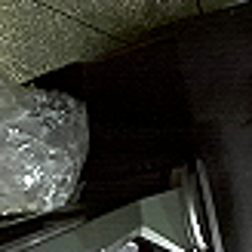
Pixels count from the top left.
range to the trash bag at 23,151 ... 27.6 cm
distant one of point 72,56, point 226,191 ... point 72,56
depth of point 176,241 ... 29.1 cm
